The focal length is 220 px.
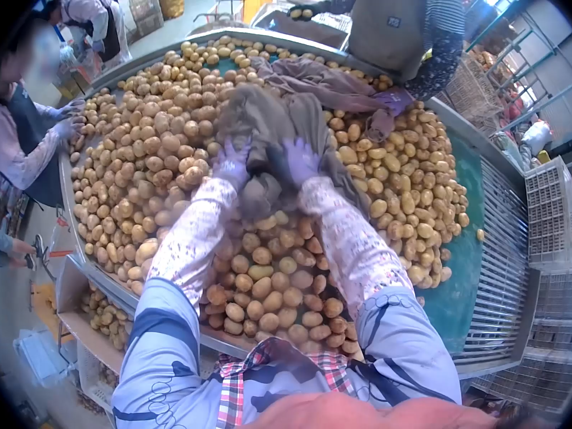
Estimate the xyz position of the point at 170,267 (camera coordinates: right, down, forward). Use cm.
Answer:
(-15.5, 7.0, 25.7)

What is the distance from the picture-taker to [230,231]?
1.653ft

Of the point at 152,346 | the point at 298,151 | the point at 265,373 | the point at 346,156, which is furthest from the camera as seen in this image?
the point at 346,156

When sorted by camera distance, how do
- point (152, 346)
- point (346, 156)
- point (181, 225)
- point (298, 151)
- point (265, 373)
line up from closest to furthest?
point (152, 346) → point (265, 373) → point (181, 225) → point (298, 151) → point (346, 156)

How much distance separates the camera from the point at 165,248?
0.28 metres

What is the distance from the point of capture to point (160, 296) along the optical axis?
0.22m

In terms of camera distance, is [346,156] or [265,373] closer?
[265,373]

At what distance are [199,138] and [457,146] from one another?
3.056 ft

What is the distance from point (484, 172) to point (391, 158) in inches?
23.39

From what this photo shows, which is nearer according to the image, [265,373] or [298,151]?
[265,373]

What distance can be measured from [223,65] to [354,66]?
49.0 centimetres

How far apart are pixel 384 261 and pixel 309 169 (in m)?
0.25

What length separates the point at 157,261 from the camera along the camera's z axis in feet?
0.85

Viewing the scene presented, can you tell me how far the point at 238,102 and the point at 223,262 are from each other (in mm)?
396

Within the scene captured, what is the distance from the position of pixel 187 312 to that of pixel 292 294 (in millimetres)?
278

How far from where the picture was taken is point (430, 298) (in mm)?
541

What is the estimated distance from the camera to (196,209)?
0.35 metres

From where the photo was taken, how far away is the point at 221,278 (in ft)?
1.55

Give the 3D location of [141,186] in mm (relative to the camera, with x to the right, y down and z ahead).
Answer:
(-372, -74, 472)

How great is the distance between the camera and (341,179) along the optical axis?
539 mm

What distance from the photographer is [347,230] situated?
34.7 centimetres

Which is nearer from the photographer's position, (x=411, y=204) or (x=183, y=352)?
(x=183, y=352)

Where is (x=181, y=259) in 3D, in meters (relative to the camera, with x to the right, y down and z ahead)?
(-0.146, 0.062, 0.275)
